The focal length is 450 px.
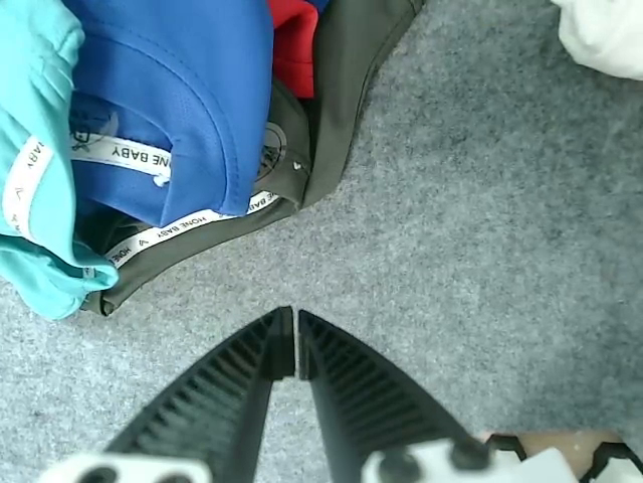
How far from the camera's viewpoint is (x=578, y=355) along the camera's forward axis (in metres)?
0.228

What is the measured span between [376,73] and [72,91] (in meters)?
0.132

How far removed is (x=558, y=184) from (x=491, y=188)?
0.030m

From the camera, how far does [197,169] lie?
0.531ft

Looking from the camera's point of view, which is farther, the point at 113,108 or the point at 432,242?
the point at 432,242

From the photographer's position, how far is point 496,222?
223 mm

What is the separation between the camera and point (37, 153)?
15.0cm

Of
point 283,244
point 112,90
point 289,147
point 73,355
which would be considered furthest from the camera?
point 73,355

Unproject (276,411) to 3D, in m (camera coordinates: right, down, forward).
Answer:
(-0.025, 0.097, 0.263)

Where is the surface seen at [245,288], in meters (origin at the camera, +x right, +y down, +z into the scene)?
(-0.041, 0.025, 0.252)

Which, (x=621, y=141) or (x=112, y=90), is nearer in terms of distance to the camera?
(x=112, y=90)

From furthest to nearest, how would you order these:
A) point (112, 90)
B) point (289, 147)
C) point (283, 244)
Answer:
point (283, 244) → point (289, 147) → point (112, 90)

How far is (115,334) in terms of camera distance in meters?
0.272

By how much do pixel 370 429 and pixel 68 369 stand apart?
0.262 m

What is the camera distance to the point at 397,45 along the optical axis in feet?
0.706

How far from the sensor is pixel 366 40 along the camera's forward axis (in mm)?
202

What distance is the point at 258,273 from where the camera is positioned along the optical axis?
249 millimetres

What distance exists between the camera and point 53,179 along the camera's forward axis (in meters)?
0.151

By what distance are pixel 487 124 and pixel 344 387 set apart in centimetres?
16.4

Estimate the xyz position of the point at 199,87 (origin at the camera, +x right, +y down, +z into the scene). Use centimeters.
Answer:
(-4.2, -5.5, 16.0)

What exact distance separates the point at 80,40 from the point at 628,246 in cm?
24.0

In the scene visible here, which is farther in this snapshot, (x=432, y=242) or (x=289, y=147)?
(x=432, y=242)

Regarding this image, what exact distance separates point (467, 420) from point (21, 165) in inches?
9.17
